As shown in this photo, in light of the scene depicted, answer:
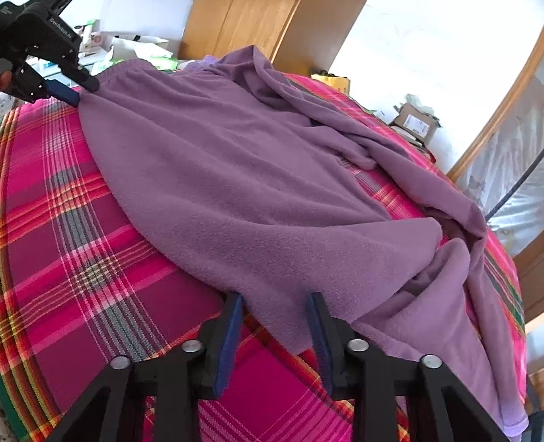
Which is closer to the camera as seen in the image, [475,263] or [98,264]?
[98,264]

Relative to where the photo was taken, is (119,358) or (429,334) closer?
(119,358)

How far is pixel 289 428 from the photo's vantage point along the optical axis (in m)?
0.089

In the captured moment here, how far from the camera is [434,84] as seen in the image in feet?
3.157

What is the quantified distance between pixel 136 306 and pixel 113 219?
6.1 cm

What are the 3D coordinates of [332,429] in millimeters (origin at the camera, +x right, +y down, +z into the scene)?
(32, 111, 93)

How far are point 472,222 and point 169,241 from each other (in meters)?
0.316

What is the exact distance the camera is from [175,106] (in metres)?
0.224

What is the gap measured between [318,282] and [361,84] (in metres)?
1.503

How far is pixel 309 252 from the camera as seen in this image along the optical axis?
0.123 meters

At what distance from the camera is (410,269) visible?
0.145 meters

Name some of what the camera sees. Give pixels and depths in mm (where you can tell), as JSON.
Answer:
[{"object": "purple fleece garment", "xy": [259, 181]}, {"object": "cardboard box", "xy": [414, 121], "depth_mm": 1030}, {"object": "pink plaid blanket", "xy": [80, 240], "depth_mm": 116}, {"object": "wooden wardrobe", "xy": [271, 10]}]

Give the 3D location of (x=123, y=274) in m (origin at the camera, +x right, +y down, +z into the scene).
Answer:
(-0.082, 0.028, 0.115)

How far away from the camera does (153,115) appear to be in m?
0.197

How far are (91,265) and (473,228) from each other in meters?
0.364

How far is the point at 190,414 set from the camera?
1.81 inches

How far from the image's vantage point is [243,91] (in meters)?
0.301

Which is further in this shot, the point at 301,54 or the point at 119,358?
the point at 301,54
